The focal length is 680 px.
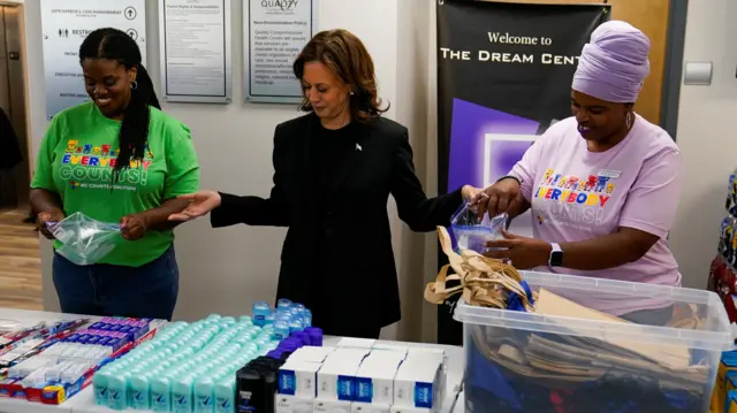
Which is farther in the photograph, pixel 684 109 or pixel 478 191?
pixel 684 109

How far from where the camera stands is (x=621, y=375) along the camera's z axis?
1.32 metres

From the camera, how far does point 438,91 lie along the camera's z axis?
319cm

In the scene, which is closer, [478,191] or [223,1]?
[478,191]

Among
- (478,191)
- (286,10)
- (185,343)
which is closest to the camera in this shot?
(185,343)

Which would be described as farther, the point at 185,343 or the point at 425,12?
the point at 425,12

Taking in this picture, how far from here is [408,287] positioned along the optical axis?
3.35 metres

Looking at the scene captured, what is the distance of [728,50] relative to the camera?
3199mm

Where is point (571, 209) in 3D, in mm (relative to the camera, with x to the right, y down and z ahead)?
(567, 10, 1900)

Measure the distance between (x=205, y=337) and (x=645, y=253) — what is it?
1.21 m

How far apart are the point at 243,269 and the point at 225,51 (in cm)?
102

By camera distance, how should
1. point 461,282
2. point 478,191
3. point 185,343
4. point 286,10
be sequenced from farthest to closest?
point 286,10 > point 478,191 > point 185,343 > point 461,282

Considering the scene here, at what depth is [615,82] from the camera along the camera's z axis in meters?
1.82

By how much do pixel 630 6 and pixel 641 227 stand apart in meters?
1.87

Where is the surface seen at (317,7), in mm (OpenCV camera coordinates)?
(-223, -868, 2969)

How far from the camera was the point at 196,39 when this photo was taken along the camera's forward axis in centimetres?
308

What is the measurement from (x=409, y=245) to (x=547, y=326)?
2.02 metres

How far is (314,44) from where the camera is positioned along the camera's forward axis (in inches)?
86.7

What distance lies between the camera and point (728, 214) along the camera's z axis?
3.15 metres

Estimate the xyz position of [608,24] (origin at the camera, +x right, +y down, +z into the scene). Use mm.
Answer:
(659, -500, 1872)

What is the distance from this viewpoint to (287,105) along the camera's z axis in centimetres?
309

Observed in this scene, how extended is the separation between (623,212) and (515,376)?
27.5 inches

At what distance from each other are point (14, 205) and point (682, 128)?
8430 mm
